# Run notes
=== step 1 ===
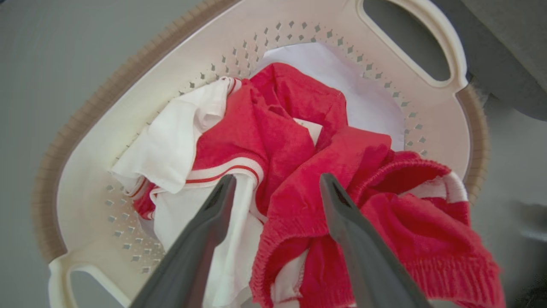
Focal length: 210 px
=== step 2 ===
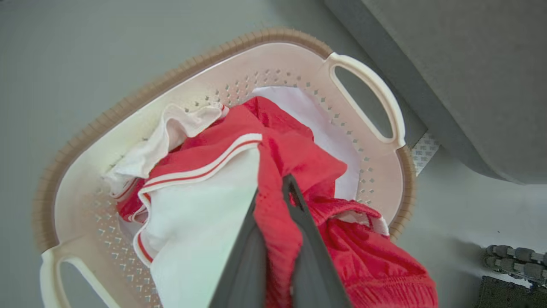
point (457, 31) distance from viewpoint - 216 millimeters
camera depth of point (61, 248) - 155 millimeters
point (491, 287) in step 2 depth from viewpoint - 376 millimeters
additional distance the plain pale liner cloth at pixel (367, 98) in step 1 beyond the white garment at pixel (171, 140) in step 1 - 54 millimeters
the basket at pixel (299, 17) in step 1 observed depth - 202 millimeters
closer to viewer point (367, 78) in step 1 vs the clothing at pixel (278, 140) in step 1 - the clothing at pixel (278, 140) in step 1
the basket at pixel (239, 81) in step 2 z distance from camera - 255 millimeters
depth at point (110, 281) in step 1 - 143 millimeters
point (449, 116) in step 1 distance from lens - 168 millimeters
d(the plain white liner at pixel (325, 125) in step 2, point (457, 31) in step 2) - 173 millimeters
